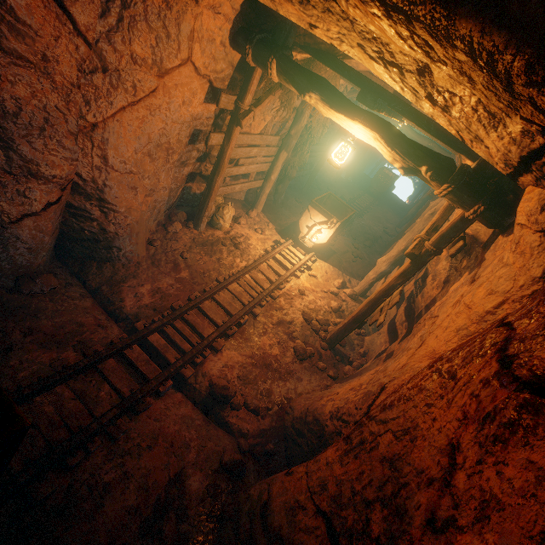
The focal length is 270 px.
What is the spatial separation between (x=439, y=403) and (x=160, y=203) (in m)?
5.87

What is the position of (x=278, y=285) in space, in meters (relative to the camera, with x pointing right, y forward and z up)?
(0.15, 6.56, -0.32)

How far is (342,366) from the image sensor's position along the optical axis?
5.82 meters

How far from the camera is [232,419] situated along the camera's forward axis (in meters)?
4.08

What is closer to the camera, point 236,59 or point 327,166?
point 236,59

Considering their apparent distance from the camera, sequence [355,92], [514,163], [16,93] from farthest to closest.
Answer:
[355,92]
[16,93]
[514,163]

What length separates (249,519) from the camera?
268 centimetres

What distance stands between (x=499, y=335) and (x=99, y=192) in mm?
5158

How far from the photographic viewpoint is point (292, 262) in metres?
7.54

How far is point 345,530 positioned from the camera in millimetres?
2059

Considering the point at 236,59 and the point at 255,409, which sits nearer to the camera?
the point at 255,409

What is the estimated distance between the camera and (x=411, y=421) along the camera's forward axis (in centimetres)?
222

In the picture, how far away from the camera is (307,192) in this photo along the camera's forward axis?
1205cm

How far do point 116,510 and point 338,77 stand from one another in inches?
256

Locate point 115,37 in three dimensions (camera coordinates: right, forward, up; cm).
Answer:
(-183, 317, 274)

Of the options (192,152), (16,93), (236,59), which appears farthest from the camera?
(192,152)

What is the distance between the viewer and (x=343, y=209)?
27.8ft

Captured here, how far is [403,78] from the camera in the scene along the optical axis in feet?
7.65

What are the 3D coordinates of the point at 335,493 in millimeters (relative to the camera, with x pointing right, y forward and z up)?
(553, 2377, -1928)

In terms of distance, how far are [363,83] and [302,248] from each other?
15.3 feet

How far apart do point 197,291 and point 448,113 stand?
455cm

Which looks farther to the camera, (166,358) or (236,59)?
(236,59)

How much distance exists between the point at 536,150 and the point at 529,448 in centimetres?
195
